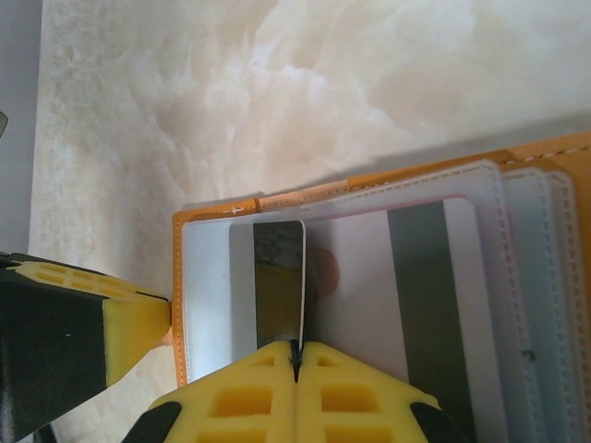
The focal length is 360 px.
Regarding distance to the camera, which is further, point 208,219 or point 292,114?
point 208,219

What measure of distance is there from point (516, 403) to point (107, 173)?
0.797ft

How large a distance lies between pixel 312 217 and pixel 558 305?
0.06 m

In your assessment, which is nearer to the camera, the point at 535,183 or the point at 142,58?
the point at 535,183

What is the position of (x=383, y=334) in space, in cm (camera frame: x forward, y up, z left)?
(8.6, -2.6, -2.1)

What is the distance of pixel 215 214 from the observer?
14.7 centimetres

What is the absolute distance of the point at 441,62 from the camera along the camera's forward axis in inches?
3.34

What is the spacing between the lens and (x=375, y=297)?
8.8cm

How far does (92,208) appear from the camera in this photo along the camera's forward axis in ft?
0.84

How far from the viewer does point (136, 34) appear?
0.20 meters

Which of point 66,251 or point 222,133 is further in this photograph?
point 66,251

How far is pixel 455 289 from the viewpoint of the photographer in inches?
2.90

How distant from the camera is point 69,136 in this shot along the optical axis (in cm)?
29.0

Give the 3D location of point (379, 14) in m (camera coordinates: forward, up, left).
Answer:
(0.096, 0.056, -0.022)

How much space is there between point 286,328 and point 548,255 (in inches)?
2.70

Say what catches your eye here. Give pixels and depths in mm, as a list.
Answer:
- card (280, 276): 110 mm

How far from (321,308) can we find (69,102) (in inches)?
11.58

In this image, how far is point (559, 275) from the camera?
0.219 feet
